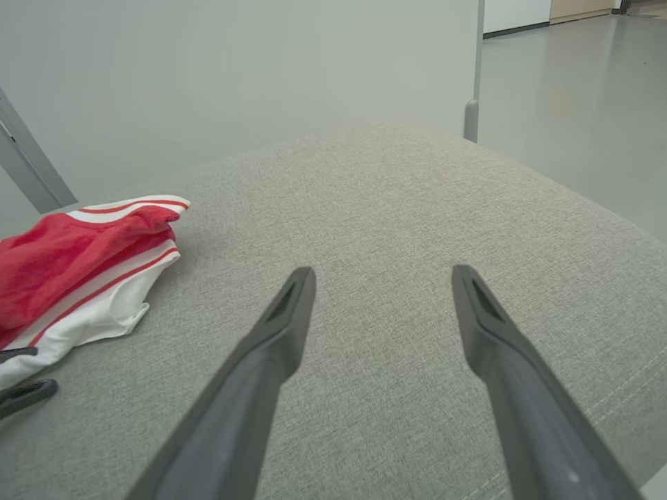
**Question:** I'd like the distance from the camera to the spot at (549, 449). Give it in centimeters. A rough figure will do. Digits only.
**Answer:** 5

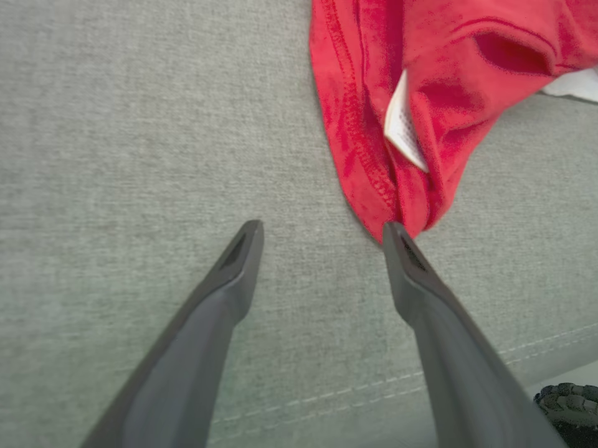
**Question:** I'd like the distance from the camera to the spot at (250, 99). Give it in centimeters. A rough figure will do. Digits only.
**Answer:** 12

